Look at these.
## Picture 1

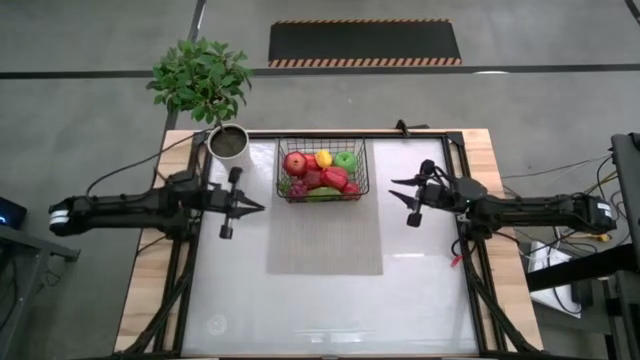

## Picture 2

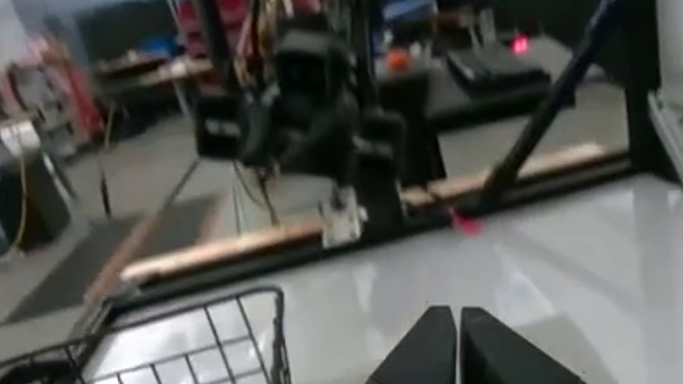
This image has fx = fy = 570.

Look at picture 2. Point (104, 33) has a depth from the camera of 4.43 m.
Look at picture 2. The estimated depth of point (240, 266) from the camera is 0.76 m.
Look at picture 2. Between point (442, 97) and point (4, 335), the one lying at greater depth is point (4, 335).
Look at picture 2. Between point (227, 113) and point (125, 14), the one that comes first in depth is point (227, 113).
